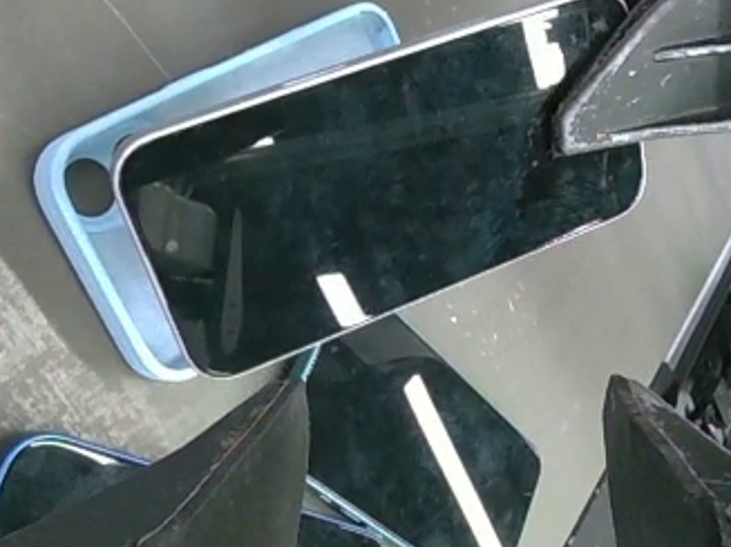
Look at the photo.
**To line up with the phone located at (50, 472), does the gripper go right or left? Return JSON.**
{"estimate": "left"}

**Does the light blue case located at (101, 244) have to shift right to be in line with the gripper, which stays put? Return JSON.**
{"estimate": true}

**If the camera-carrying gripper advances 6.7 inches, do the fingertips travel past the point even with the light blue case located at (101, 244)? Return JSON.**
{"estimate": true}

**Which vertical direction in the image is the phone located at (50, 472) from the light blue case located at (101, 244)? Answer up or down. Return JSON.**
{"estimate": "down"}

